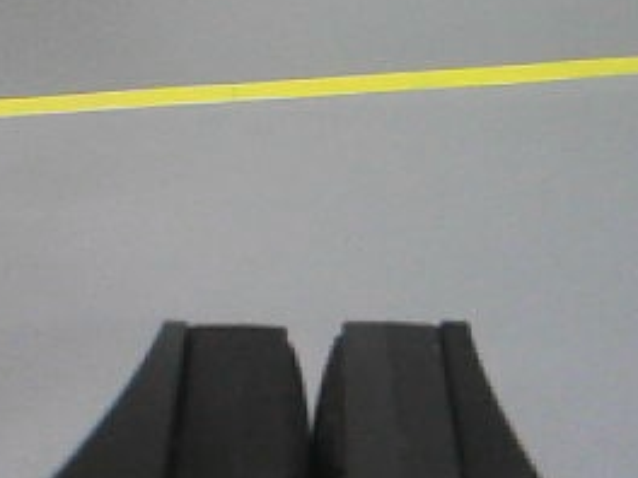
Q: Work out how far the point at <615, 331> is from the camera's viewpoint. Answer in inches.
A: ~55.1 in
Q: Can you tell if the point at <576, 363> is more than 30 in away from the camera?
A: yep
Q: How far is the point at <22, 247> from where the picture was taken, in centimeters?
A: ~157.5 cm
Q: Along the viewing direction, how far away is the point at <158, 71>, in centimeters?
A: ~191.6 cm
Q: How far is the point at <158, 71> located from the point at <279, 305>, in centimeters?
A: ~61.1 cm
